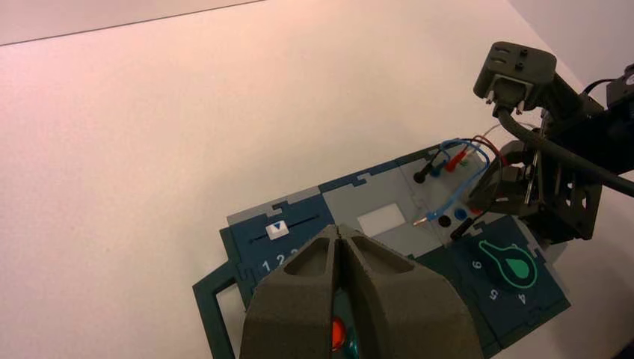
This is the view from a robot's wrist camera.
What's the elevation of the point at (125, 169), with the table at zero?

0.0 cm

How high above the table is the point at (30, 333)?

0.0 cm

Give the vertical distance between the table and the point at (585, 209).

20.2 cm

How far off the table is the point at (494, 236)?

8.4 cm

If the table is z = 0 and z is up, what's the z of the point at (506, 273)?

10.4 cm

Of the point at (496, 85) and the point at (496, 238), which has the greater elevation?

the point at (496, 85)

